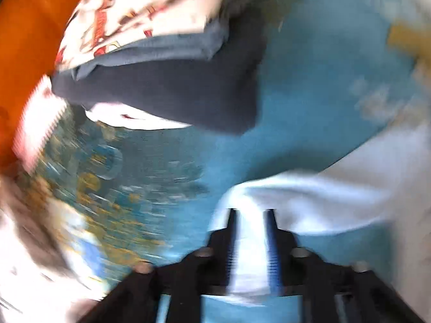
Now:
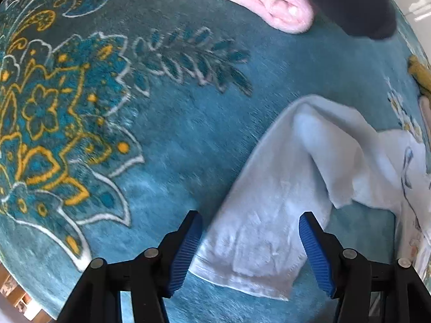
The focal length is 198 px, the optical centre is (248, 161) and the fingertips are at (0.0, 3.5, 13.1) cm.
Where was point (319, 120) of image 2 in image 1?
[252, 197]
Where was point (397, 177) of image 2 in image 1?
[374, 191]
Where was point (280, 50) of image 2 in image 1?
[224, 150]
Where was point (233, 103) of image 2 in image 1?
[202, 204]
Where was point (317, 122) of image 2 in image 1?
[250, 199]
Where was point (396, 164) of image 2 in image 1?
[372, 180]
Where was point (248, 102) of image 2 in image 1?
[210, 199]
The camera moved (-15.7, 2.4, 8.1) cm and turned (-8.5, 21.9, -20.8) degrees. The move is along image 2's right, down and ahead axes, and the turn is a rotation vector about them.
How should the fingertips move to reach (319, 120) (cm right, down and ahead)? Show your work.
Same point in image 1: (252, 197)
Lens distortion: small
Without the rotation = (252, 197) rotated by (8.5, -21.9, 20.8) degrees = (166, 154)
Parallax in x = 166 - 319 = -153 px
Pixels from centre = 166 - 248 = -82 px
Depth = (focal length * move right - pixels from centre * move ahead) / parallax = (198 * (-15.7) - (-82) * 8.1) / (-153) = (-3108.6 - (-664.2)) / (-153) = -2444.4 / (-153) = 16.0 cm
Right of the camera ≈ 6.1 cm
Down from the camera ≈ -3.5 cm
Offset = (right, down, depth) - fingertips = (6.1, -3.5, 16.0) - (0.0, 3.5, 13.1) = (6.1, -7.0, 2.9) cm
Would the fingertips close on that exact spot? no
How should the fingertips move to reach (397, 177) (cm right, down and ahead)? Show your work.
Same point in image 1: (374, 191)
Lens distortion: too large to triangulate
Depth by eye ≈ 22.7 cm
Right of the camera ≈ 21.5 cm
Down from the camera ≈ 2.3 cm
Offset = (right, down, depth) - fingertips = (21.5, 2.3, 22.7) - (0.0, 3.5, 13.1) = (21.5, -1.2, 9.6) cm
Would the fingertips close on that exact spot? no
